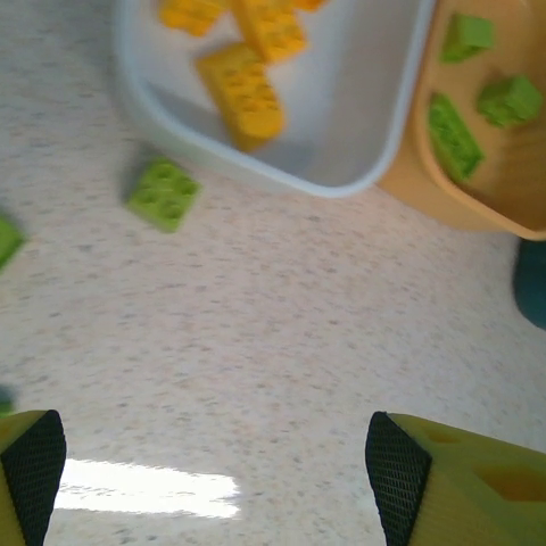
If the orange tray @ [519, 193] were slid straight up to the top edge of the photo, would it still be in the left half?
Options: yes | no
no

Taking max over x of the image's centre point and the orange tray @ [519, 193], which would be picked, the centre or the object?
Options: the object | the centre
the object

